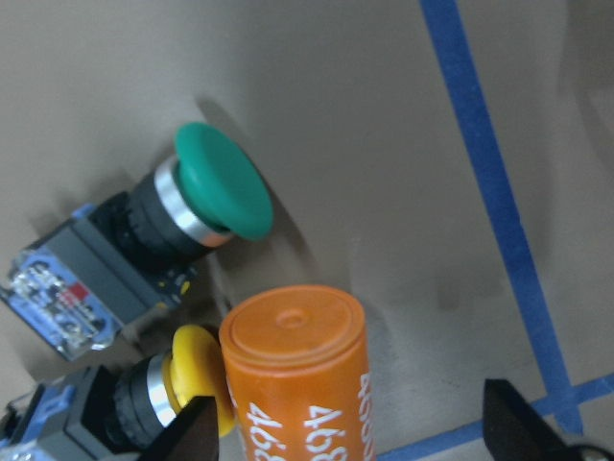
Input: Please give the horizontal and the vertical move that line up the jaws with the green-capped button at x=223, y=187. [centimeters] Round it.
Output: Correction is 4 centimeters left and 7 centimeters up.
